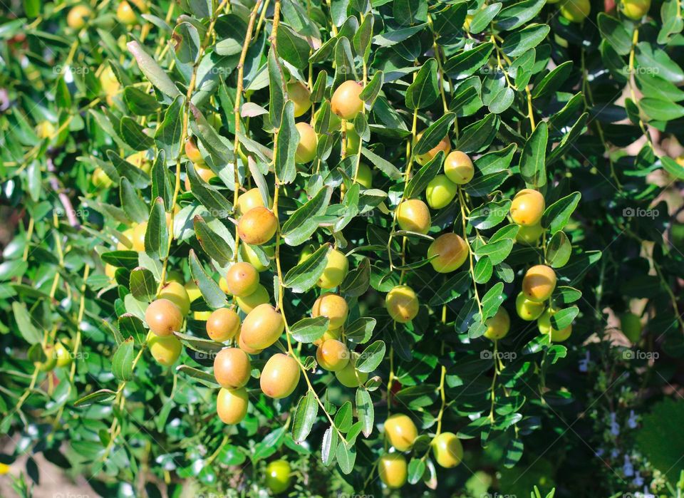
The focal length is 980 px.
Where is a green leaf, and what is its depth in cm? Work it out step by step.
Location: (304, 417)
Edges: (297, 442), (312, 391)
Size in the image = sqrt((312 - 297)^2 + (442 - 391)^2) = 53 px
Actual size: about 2.9 cm
Depth = focal length * actual size / size in the image = 980 * 2.9 / 53 = 53.6 cm
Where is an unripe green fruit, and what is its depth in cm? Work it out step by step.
Location: (279, 376)
Edges: (271, 397), (287, 355)
Size in the image = sqrt((287 - 271)^2 + (397 - 355)^2) = 45 px
Actual size: about 2.4 cm
Depth = focal length * actual size / size in the image = 980 * 2.4 / 45 = 52.3 cm
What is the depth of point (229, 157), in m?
0.56
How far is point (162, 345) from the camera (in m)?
0.56
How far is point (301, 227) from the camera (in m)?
0.53
